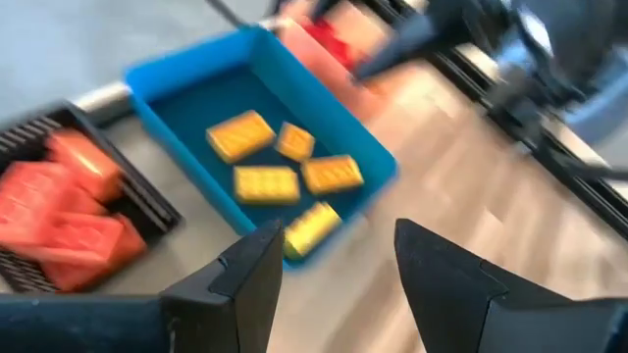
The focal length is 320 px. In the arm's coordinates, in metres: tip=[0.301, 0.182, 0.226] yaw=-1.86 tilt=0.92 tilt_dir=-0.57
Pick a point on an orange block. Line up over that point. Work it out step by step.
Orange block: pixel (77, 153)
Where the gripper would land: (244, 315)
Offset right in the picture ≈ -0.164 m
Offset up in the picture ≈ 0.116 m
Picture right, in the arm's axes = (cos(yaw), sin(yaw)) = (cos(-1.86), sin(-1.86)) = (-0.285, -0.958)
Picture up, in the arm's axes = (-sin(yaw), cos(yaw)) = (0.958, -0.285)
Move = offset right · picture right + offset up · picture up = -0.164 · (-0.285, -0.958) + 0.116 · (0.958, -0.285) = (0.158, 0.124) m
New position = tip + move = (0.301, 0.182) + (0.158, 0.124) = (0.459, 0.306) m
Length of the move = √(0.158² + 0.124²) = 0.201 m
Already lined up (within 0.02 m)? 0.201 ≥ 0.02, so no
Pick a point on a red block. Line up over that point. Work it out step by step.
Red block: pixel (37, 181)
Where the gripper would land: (244, 315)
Offset right in the picture ≈ -0.176 m
Offset up in the picture ≈ 0.081 m
Picture right, in the arm's axes = (cos(yaw), sin(yaw)) = (cos(-1.86), sin(-1.86)) = (-0.285, -0.958)
Picture up, in the arm's axes = (-sin(yaw), cos(yaw)) = (0.958, -0.285)
Move = offset right · picture right + offset up · picture up = -0.176 · (-0.285, -0.958) + 0.081 · (0.958, -0.285) = (0.128, 0.146) m
New position = tip + move = (0.301, 0.182) + (0.128, 0.146) = (0.429, 0.328) m
Length of the move = √(0.128² + 0.146²) = 0.194 m
Already lined up (within 0.02 m)? 0.194 ≥ 0.02, so no
